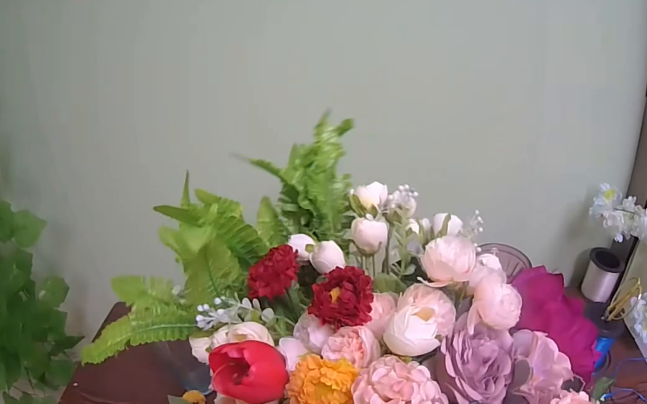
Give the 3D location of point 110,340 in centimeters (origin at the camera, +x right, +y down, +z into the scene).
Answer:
(-16.4, 10.0, 24.4)

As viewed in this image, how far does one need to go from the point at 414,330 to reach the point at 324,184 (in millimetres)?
184

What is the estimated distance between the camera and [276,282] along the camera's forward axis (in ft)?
0.783

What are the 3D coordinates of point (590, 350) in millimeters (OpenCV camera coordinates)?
(174, 91, 188)

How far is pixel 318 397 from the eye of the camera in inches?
7.12

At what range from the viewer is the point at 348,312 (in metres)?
0.204

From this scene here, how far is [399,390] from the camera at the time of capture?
0.156m

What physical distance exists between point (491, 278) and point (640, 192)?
637 millimetres

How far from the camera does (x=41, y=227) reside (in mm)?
575

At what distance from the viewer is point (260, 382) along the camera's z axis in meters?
0.171

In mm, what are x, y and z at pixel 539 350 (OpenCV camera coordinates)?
(126, 82, 182)

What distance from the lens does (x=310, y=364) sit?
0.619 feet

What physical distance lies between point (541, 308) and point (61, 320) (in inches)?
37.80

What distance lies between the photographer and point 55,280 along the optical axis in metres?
0.655

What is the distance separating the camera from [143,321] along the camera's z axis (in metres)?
0.259

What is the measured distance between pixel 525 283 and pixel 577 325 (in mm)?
57
